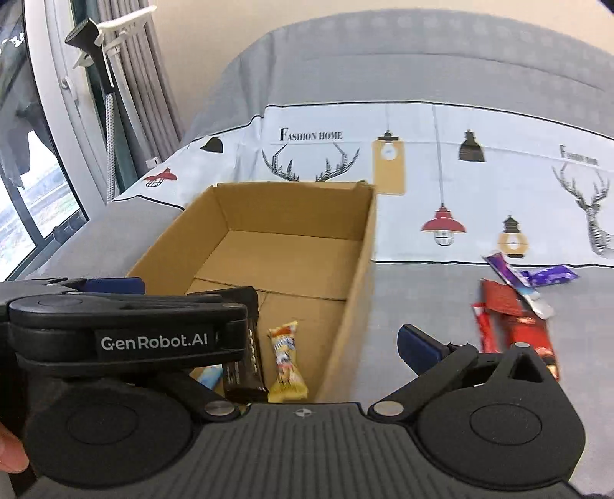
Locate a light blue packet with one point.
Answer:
(209, 374)

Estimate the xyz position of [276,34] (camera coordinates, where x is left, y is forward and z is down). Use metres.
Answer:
(0.073, 0.554, -0.562)

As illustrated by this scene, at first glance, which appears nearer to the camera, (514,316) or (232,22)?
(514,316)

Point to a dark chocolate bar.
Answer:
(244, 374)

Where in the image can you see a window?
(46, 173)

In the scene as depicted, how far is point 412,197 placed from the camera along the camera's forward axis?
18.89 inches

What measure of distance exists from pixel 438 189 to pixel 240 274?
0.373m

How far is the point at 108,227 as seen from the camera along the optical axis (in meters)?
0.369

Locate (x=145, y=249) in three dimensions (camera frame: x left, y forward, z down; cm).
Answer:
(23.5, 37.3, -1.4)

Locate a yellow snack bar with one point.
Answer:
[286,355]

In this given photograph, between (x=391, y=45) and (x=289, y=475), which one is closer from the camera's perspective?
(x=289, y=475)

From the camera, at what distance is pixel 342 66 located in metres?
0.511

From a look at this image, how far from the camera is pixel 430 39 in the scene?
439 millimetres

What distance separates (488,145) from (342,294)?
0.407m

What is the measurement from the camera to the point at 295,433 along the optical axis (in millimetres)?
50

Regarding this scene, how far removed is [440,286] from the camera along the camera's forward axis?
0.397 m

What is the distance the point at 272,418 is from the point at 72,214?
283.7cm

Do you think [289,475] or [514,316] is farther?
[514,316]

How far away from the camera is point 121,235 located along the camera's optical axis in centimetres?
36.6

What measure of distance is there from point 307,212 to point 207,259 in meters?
0.190

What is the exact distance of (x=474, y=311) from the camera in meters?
0.349

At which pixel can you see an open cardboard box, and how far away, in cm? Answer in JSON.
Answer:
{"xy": [365, 246], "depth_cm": 29.7}
